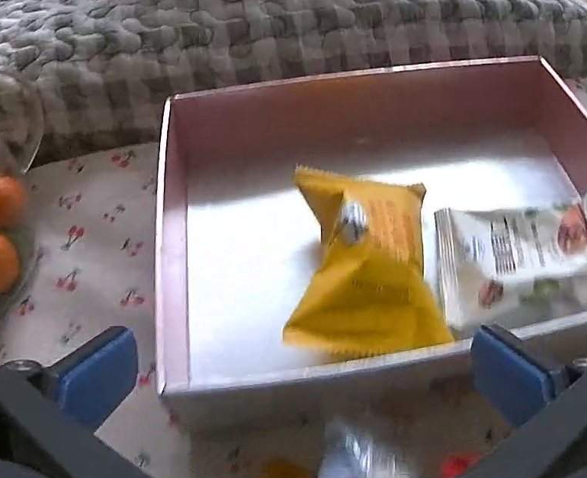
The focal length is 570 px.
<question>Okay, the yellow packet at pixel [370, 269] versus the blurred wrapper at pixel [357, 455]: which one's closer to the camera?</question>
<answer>The blurred wrapper.</answer>
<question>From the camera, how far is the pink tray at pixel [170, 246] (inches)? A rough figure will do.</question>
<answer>11 in.</answer>
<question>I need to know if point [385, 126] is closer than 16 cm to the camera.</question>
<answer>Nope.</answer>
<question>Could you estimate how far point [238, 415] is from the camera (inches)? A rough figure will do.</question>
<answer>9 in.</answer>
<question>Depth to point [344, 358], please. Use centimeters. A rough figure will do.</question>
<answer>26 cm.</answer>
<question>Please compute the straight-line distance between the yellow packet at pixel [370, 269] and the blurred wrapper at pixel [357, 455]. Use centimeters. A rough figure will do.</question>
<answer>8 cm.</answer>
